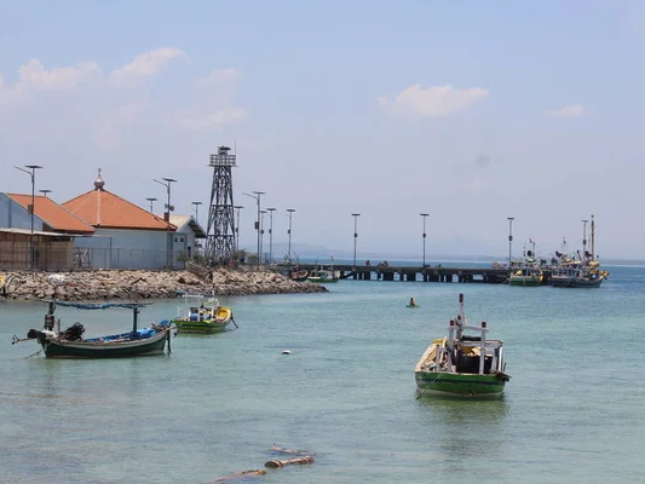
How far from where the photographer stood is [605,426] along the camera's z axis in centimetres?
3020

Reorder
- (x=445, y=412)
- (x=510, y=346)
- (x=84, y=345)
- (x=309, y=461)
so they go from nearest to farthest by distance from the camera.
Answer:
(x=309, y=461) < (x=445, y=412) < (x=84, y=345) < (x=510, y=346)

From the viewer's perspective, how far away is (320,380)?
127 ft

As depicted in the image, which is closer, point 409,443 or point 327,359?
point 409,443

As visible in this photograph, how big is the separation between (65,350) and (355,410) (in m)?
14.3

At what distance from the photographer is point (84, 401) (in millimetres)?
31997

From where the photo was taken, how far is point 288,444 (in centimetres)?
2621

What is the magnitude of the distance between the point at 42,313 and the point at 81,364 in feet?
83.1

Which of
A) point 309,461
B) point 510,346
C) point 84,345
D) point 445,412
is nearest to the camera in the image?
point 309,461

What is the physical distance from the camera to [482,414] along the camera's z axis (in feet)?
102

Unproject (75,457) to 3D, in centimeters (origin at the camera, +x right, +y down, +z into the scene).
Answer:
(-551, 482, 2427)

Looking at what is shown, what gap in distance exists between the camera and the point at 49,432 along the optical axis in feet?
88.5

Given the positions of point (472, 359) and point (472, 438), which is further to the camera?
point (472, 359)

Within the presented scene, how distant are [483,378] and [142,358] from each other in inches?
614

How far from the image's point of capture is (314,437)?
2728 cm

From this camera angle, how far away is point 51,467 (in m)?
23.3

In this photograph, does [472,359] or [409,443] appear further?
[472,359]

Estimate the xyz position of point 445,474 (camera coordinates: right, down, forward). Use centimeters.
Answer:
(269, 508, 2367)

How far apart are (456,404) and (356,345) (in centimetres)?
2047

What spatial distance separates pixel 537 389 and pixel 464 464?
13.3m

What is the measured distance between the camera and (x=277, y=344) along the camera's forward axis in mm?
52483

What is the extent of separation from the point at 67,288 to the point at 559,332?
34.9 m

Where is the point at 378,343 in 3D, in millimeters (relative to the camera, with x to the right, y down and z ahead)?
(2796, 5075, 54515)
